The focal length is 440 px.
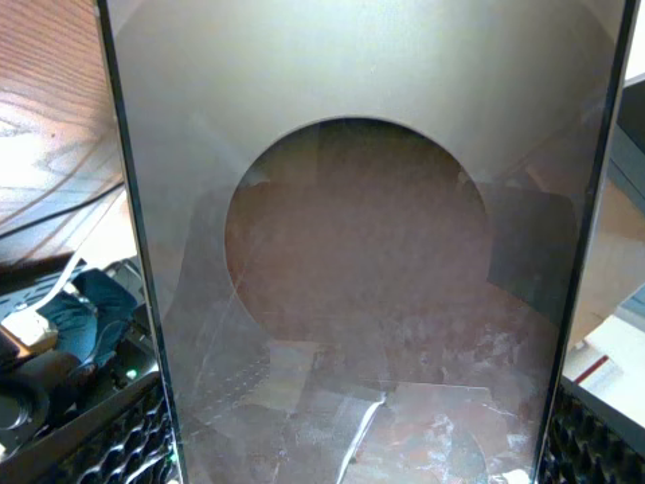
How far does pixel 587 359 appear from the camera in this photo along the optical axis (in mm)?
2699

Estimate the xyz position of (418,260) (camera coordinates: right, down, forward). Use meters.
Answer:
(0.017, 0.003, 0.077)

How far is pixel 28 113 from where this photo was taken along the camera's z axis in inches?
13.26

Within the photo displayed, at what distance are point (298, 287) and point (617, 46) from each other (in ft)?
0.211

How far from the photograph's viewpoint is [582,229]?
7.1 centimetres

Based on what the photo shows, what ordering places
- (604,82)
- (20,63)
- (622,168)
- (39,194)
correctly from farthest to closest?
(622,168), (39,194), (20,63), (604,82)

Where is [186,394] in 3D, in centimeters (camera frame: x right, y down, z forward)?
(-2.7, 3.1, 9.1)

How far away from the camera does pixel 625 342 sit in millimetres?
2383

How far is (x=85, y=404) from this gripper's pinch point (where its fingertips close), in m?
0.433

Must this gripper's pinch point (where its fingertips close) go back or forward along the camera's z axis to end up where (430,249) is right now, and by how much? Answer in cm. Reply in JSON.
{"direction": "back", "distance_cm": 1.9}

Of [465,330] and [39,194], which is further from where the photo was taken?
[39,194]

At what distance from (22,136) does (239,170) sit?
1.174 feet

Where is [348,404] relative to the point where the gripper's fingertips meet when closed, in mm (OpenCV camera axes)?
(-2, -1, -7)

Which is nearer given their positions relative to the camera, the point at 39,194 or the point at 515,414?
the point at 515,414

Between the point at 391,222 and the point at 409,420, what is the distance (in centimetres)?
4.3

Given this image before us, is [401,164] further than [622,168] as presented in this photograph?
No

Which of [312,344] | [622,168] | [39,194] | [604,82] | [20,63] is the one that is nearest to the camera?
[604,82]

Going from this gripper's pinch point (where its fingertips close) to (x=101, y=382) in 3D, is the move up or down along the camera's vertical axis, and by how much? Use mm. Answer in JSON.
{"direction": "down", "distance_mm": 100}

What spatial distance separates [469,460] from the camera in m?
0.091

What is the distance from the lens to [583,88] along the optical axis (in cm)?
6.4

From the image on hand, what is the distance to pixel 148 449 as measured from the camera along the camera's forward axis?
0.090 meters

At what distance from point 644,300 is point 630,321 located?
1.345ft

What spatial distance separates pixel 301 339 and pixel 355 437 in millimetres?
26

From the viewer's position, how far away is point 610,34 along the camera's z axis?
6.1cm

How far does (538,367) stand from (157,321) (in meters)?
0.074

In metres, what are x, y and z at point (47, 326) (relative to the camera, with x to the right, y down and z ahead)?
(-0.349, 0.107, 0.585)

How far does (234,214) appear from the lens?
7.7cm
